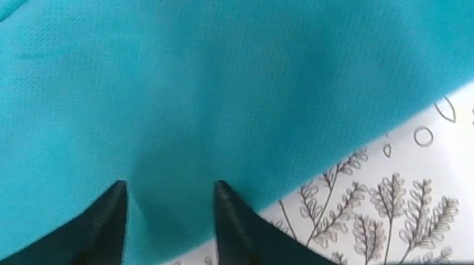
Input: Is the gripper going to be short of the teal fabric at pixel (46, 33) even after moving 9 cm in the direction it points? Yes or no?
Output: no
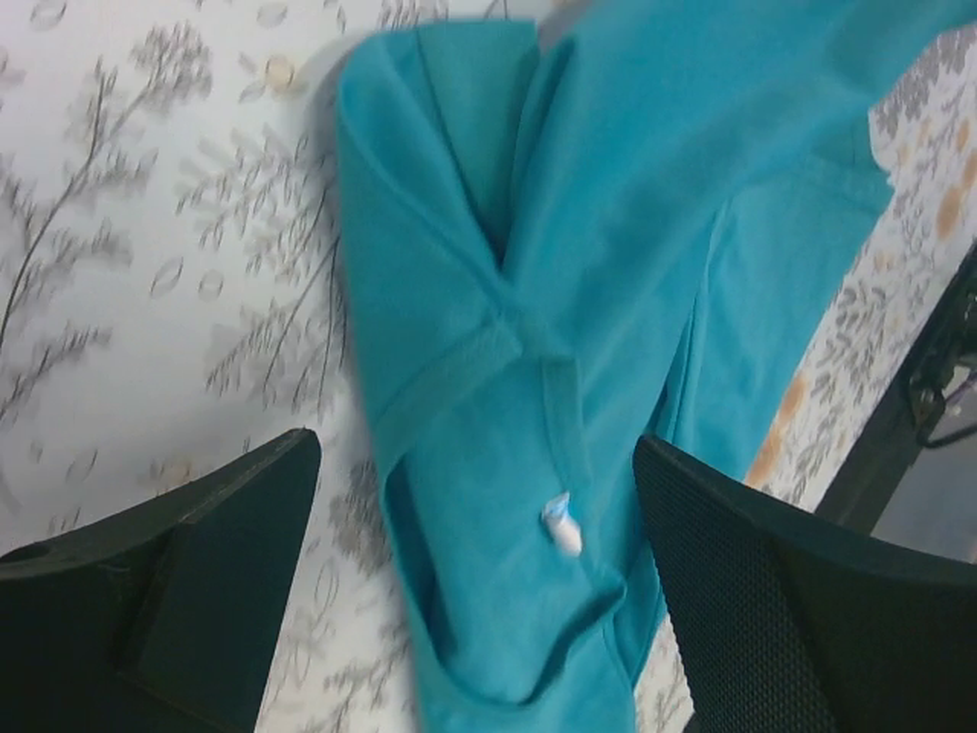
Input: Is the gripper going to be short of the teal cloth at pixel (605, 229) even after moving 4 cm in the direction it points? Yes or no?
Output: yes
